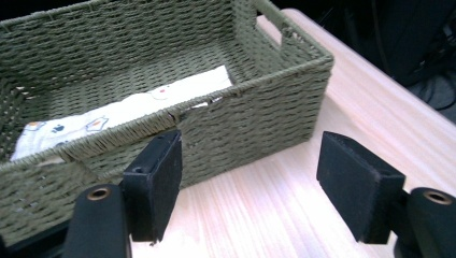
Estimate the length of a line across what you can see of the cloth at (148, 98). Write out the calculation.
Actual size ≈ 28.6 cm
Edge pixels: (17, 143), (227, 72)
Apparent size = √((227 - 17)² + (143 - 72)²) = 222 px
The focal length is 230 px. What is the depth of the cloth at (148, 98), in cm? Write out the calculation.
Depth = focal length × actual size / apparent size = 230 × 28.6 / 222 = 29.6 cm
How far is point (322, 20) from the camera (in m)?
1.27
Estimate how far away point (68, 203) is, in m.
0.21
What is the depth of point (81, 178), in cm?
19.4
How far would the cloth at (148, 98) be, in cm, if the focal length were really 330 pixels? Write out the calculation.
Depth = focal length × actual size / apparent size = 330 × 28.6 / 222 = 42.5 cm
